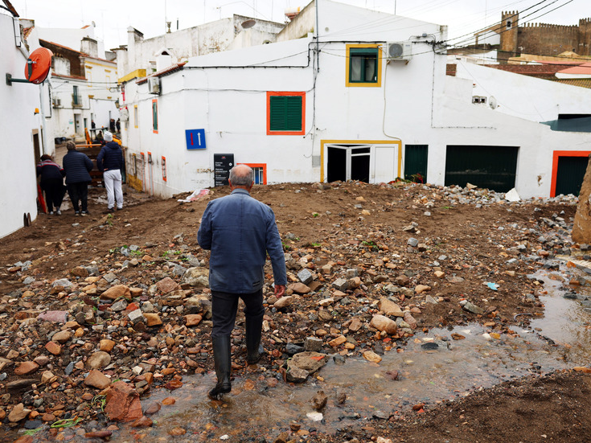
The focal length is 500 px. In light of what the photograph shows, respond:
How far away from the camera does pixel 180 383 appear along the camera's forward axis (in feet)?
14.2

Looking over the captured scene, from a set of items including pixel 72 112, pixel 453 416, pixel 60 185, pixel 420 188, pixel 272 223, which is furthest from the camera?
pixel 72 112

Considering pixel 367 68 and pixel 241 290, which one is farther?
pixel 367 68

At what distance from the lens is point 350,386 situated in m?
4.28

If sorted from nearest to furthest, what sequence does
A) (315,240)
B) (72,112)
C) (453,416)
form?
1. (453,416)
2. (315,240)
3. (72,112)

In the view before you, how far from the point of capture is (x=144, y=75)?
990 inches

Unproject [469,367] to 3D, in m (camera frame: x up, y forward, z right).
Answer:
(-1.36, 4.58, 1.63)

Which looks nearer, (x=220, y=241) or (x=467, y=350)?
(x=220, y=241)

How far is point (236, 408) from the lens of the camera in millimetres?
3912

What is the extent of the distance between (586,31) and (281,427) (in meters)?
47.1

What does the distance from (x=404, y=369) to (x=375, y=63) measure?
47.3ft

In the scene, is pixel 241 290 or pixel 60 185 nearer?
pixel 241 290

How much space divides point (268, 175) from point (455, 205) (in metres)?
7.20

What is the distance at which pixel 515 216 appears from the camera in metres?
11.6

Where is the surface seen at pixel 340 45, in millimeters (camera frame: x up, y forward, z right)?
(5968, 16882, 1531)

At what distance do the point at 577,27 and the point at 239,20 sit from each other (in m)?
30.6

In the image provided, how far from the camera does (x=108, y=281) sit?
632 cm

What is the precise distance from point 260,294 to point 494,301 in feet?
11.2

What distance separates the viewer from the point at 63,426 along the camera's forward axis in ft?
12.2

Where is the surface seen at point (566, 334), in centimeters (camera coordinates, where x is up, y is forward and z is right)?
(-126, 540, 300)

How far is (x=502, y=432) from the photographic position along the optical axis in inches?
134

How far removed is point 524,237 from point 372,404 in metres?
7.05

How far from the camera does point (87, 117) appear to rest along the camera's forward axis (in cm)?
4346
